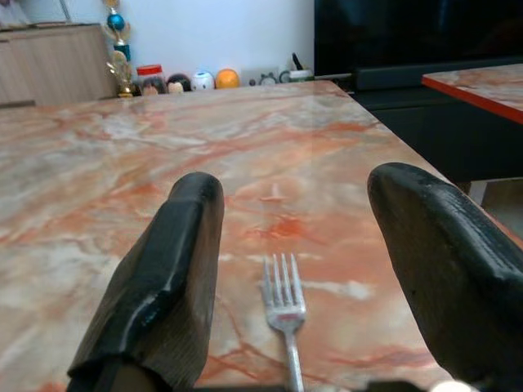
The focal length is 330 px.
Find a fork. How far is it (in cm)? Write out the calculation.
Location: (283, 304)
Edges: (270, 326), (304, 320)
Span in pixels = √((304 − 270)² + (326 − 320)²) = 35 px
Actual span ≈ 2.1 cm
Depth = focal length × actual span / span in pixels = 330 × 2.1 / 35 = 19.8 cm
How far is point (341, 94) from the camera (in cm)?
70.3
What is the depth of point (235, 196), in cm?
33.7
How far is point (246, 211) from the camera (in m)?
0.31
